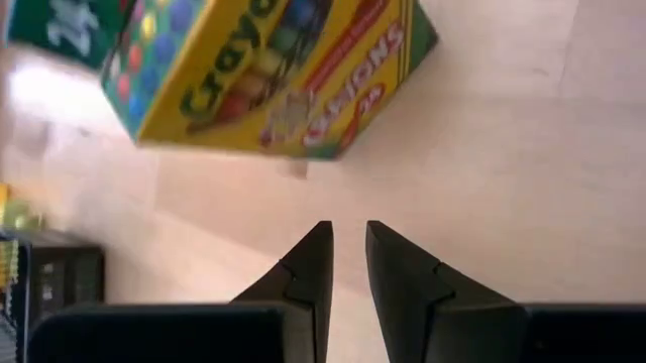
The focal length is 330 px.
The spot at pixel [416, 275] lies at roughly 0.068 metres from the camera.
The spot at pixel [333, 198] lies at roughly 0.159 metres from the camera.
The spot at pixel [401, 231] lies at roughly 0.141 metres from the camera.
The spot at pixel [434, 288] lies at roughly 0.063 metres from the camera.
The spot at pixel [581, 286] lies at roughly 0.108 metres from the camera.
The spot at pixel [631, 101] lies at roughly 0.102 metres from the camera.
